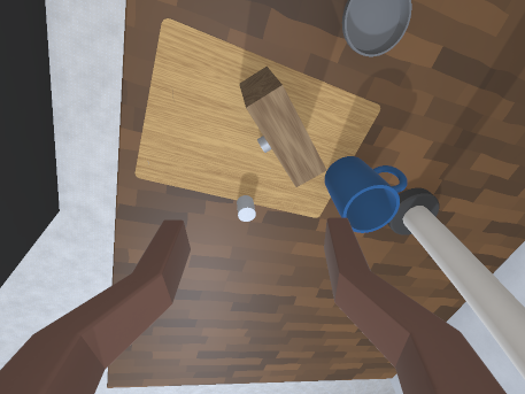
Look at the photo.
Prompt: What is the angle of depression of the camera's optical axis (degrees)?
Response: 55°

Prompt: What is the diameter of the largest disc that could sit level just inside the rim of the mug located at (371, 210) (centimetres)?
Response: 7 cm

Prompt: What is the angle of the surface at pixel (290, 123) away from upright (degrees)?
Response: 90°

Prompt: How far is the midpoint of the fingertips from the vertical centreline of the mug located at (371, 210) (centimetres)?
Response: 22 cm

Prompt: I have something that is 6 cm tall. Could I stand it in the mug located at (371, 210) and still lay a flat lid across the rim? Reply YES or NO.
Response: YES

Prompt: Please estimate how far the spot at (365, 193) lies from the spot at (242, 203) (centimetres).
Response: 19 cm

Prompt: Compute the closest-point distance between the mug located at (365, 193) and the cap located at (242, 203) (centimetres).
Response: 11 cm

